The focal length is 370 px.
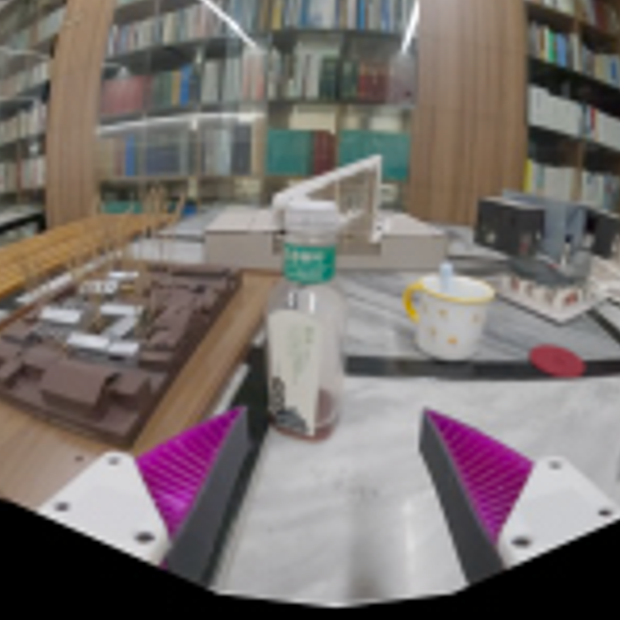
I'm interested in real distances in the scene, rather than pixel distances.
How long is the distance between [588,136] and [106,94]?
11.548 ft

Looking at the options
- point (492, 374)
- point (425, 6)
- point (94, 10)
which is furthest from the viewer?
point (94, 10)

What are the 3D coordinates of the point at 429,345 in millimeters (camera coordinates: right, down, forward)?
(152, 48, 452)

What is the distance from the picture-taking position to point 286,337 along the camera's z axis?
0.288 m

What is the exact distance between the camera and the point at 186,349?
0.409 m

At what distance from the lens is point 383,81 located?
1853 millimetres

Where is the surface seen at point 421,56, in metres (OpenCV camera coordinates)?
(0.653, -1.519, 1.747)

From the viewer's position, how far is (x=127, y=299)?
0.486 meters

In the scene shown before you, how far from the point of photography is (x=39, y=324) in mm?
389

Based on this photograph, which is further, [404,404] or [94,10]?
[94,10]

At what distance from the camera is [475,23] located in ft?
5.176

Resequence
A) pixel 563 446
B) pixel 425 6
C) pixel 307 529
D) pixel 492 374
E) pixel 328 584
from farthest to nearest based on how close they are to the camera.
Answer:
1. pixel 425 6
2. pixel 492 374
3. pixel 563 446
4. pixel 307 529
5. pixel 328 584

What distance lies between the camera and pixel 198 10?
176.6 cm

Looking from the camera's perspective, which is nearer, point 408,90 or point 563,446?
point 563,446

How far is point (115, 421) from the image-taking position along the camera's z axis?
283 millimetres

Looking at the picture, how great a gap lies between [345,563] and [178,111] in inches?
101.22

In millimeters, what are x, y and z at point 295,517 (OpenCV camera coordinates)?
(-13, 157, 244)

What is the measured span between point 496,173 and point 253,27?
183.0 centimetres

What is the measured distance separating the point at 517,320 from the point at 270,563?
21.70 inches

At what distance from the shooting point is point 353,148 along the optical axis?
2045 millimetres

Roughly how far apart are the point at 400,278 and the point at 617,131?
2.496m

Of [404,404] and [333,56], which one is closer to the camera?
[404,404]

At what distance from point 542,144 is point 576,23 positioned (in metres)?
1.123
